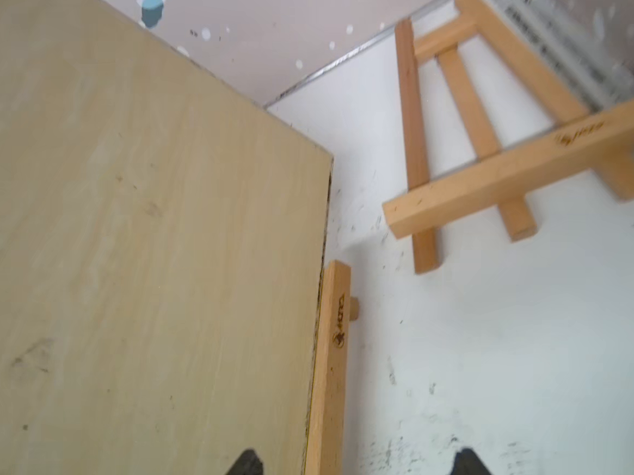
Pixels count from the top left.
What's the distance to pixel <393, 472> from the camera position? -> about 25 centimeters
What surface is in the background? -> A white, marked surface
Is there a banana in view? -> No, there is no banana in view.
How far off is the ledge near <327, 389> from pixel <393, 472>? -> about 8 centimeters
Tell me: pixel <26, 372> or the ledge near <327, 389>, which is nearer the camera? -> pixel <26, 372>
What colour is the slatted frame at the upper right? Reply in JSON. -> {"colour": "light brown"}
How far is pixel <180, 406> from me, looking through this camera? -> about 20 centimeters
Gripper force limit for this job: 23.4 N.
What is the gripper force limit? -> The gripper force limit is 23.4 N.
